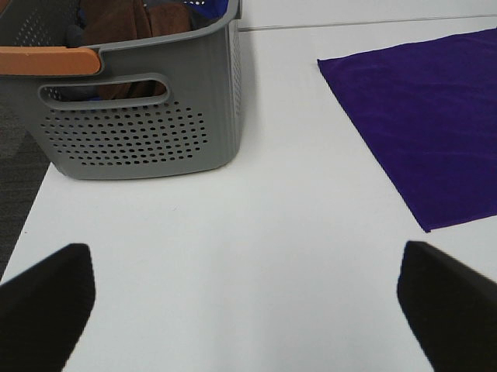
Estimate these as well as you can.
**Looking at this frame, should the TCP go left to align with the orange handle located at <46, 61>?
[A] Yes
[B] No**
[A]

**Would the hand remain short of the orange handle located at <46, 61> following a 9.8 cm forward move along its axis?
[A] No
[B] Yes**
[B]

